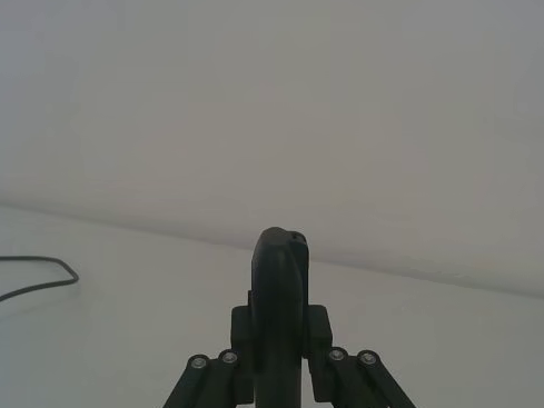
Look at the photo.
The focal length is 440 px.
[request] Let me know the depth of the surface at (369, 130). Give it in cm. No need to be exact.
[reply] 48 centimeters.
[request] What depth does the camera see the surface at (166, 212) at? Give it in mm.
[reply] 592 millimeters.
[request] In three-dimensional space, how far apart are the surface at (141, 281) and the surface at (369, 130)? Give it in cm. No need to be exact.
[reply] 30 centimeters.
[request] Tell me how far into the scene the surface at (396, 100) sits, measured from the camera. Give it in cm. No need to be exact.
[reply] 46 centimeters.
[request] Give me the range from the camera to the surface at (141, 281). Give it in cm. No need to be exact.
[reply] 47 centimeters.
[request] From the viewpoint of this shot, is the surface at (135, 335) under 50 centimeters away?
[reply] Yes.
